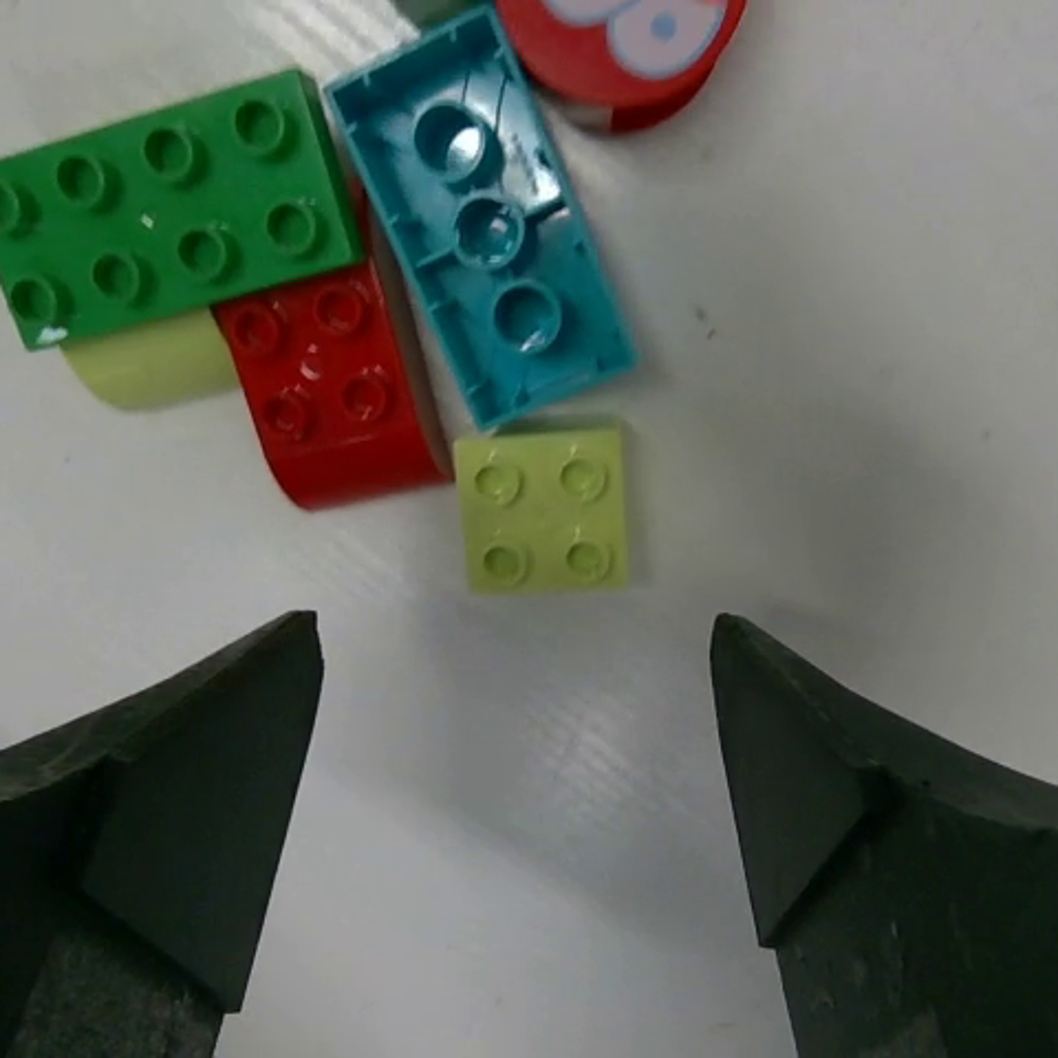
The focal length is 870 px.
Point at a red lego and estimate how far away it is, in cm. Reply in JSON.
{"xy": [322, 347], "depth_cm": 15.7}
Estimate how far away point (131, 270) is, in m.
0.142
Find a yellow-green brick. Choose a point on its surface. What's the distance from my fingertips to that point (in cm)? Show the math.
Where the fingertips would meet: pixel (512, 634), depth: about 14.9 cm
Yellow-green brick: pixel (538, 494), depth: about 16.4 cm
Forward = object depth - fingertip depth = 16.4 - 14.9 = 1.5 cm
Right of the fingertips: about 0.4 cm
Down from the fingertips: about -2.4 cm
Distance = sqrt(forward^2 + right^2 + down^2) = sqrt(1.5^2 + 0.4^2 + (-2.4)^2) = 2.9 cm
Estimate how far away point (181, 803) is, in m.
0.093
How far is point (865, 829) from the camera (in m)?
0.077
